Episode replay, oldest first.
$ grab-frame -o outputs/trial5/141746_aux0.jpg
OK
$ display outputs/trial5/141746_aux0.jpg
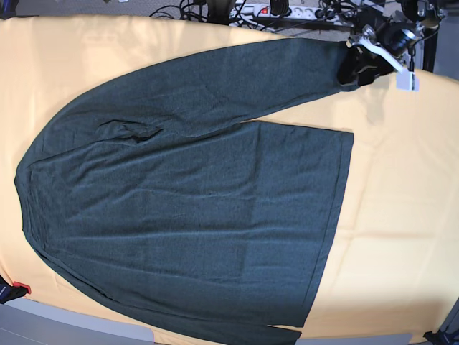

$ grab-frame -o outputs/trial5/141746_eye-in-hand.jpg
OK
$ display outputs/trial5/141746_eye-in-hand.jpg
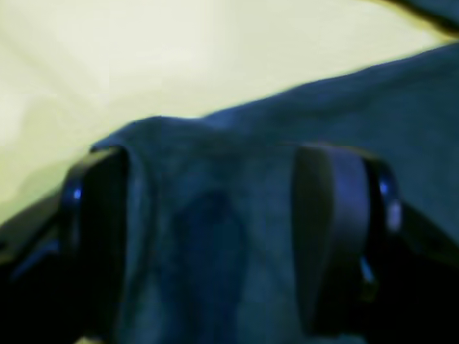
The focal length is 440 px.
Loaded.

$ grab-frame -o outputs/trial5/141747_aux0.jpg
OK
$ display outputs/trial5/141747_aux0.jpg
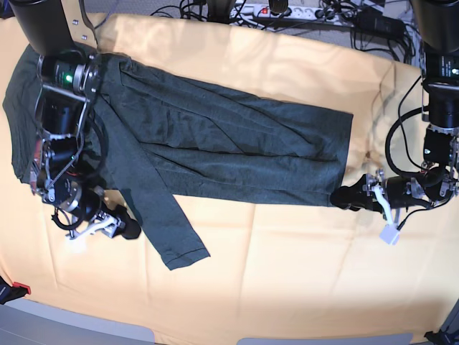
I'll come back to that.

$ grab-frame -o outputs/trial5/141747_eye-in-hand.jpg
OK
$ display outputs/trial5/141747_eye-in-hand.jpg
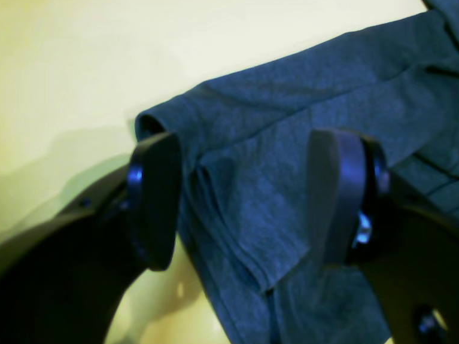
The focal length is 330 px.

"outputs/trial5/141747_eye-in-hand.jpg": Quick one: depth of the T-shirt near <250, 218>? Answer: 15.7 cm
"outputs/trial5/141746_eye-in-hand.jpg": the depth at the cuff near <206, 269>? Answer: 14.4 cm
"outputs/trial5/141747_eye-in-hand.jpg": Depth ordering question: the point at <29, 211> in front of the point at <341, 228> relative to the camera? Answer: no
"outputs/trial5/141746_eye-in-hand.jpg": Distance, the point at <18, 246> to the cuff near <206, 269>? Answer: 7.8 cm
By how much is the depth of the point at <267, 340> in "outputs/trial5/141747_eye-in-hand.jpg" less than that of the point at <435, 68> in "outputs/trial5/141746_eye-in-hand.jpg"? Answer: 6.4 cm
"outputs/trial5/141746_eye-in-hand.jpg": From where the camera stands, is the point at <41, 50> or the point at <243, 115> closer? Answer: the point at <41, 50>
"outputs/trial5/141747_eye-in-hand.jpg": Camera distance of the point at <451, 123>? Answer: 27.4 cm
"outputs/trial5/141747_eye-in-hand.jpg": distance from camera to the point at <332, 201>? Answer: 8.2 cm
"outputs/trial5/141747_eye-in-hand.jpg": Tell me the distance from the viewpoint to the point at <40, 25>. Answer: 12.9 cm
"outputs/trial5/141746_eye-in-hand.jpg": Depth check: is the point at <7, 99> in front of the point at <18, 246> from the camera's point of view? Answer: no
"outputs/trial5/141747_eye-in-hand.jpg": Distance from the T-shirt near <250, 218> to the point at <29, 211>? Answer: 9.0 cm
